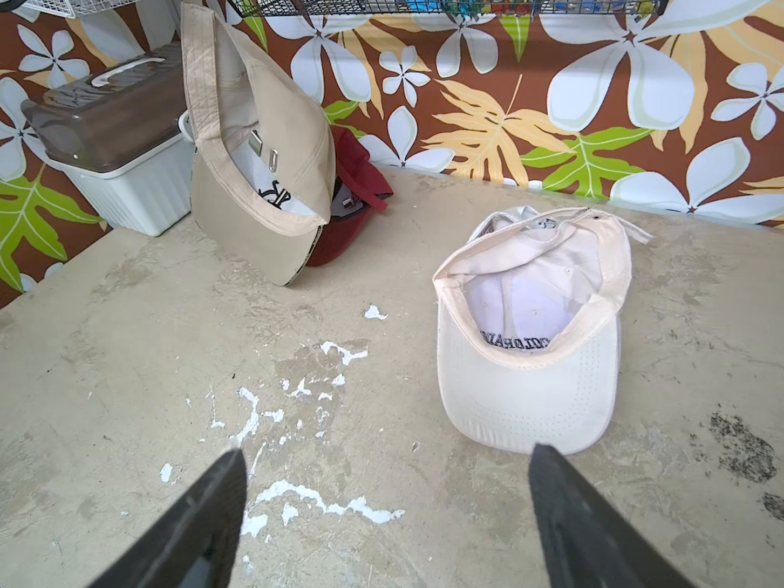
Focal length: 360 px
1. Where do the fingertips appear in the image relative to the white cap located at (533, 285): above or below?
below
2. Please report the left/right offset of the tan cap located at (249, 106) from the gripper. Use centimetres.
left by 15.3
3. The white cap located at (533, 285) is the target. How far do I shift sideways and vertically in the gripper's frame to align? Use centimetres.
right by 18.4, down by 14.1
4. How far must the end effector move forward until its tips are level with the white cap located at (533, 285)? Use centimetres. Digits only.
33.9
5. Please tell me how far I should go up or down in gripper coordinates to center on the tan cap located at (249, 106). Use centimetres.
up by 5.5
